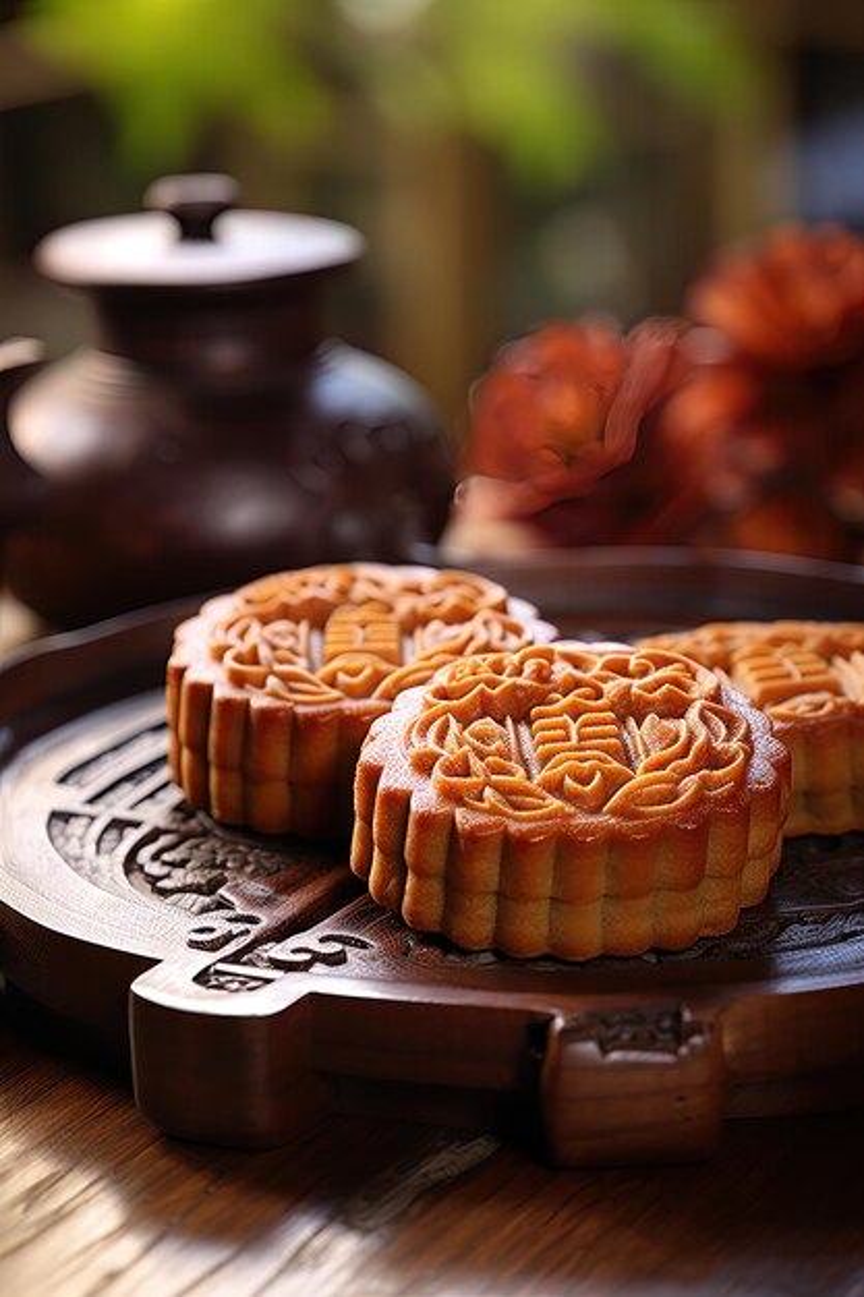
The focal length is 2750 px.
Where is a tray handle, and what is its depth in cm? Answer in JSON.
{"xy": [632, 1086], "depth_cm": 47.8}
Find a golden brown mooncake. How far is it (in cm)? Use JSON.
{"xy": [570, 804], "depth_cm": 50.0}
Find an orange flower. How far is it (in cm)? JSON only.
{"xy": [566, 409], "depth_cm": 71.0}
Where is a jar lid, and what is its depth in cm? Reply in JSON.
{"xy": [193, 241], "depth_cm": 66.1}
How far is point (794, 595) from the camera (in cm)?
65.3
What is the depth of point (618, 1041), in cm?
47.9
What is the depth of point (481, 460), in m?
0.725
